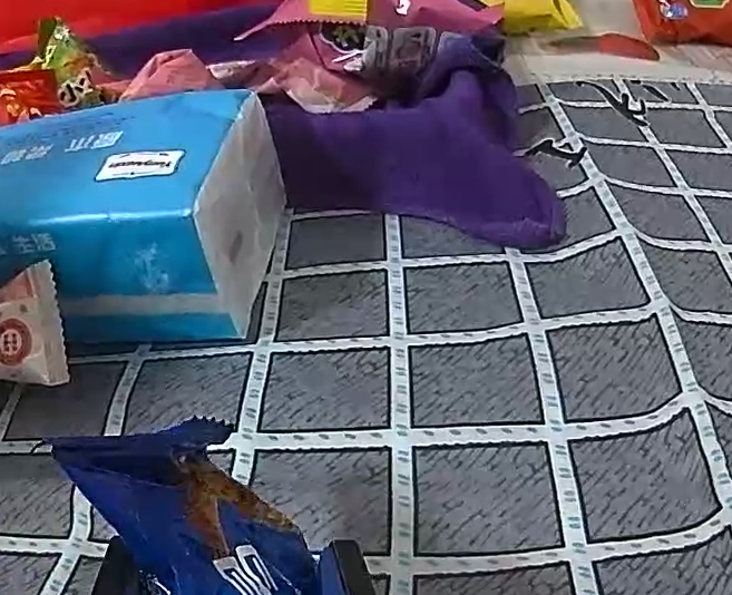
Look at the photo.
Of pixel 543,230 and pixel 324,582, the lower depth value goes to pixel 324,582.
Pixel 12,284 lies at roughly 19.5 cm from the camera.
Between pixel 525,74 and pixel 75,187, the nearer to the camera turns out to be pixel 75,187.
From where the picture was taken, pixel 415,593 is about 14.6 cm away.
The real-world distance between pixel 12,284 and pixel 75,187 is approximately 3.7 cm.
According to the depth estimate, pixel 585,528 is 15.5 cm from the camera.
